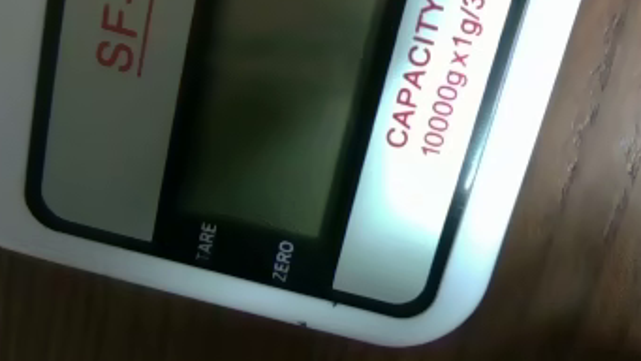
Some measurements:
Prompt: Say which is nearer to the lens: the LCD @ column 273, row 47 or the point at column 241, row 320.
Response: LCD @ column 273, row 47

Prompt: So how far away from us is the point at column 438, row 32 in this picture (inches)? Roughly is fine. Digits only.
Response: 3

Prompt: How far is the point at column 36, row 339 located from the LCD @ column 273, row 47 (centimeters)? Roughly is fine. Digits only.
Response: 8

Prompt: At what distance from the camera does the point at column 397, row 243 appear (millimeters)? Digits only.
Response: 81

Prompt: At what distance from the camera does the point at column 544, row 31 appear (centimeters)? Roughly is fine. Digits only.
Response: 7

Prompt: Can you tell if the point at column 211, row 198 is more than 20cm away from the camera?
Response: no

